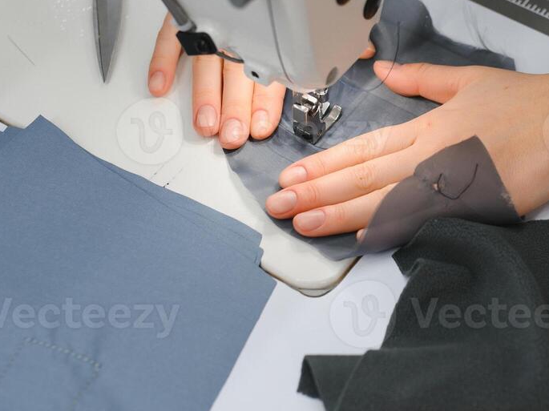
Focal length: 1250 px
Query: How much distance separates the camera from the gray fabric piece at (x=365, y=113), in centimeters?
Result: 72.0 cm
Query: Report the depth value at pixel (x=316, y=255). Use centimeters.
Result: 66.4 cm
Query: Now find how far pixel (x=34, y=260) is from the gray fabric piece at (x=365, y=113). Use centimeters.
Result: 19.9 cm
